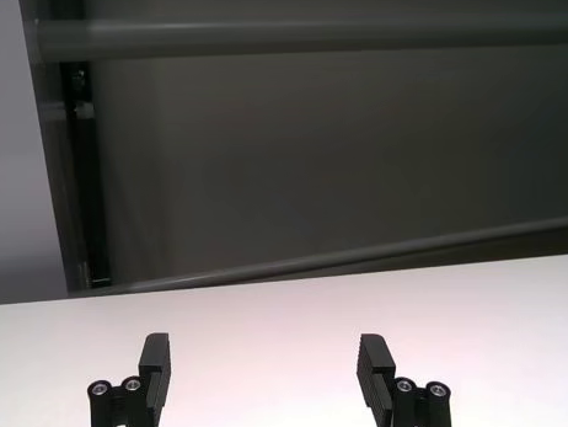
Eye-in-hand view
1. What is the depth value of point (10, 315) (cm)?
around 39.5 cm
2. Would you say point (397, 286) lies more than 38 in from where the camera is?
no
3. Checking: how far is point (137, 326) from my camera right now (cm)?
around 38.6 cm
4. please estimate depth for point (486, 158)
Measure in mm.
around 1095 mm
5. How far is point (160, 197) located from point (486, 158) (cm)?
around 71.0 cm
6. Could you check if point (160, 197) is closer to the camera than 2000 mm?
yes
